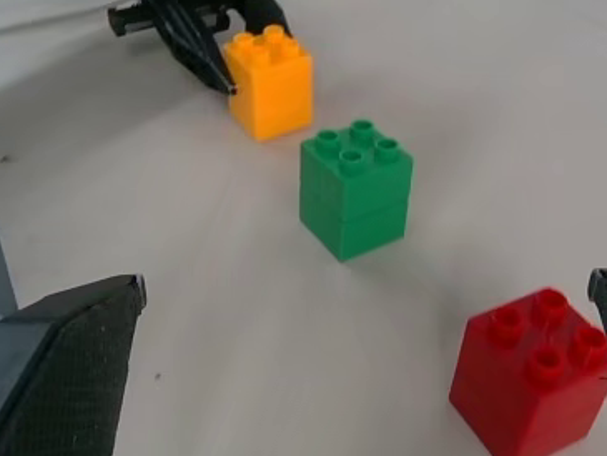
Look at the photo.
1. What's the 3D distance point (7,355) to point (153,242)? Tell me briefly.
About 19.5cm, straight-line.
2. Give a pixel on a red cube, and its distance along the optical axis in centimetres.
(532,378), 16.4cm
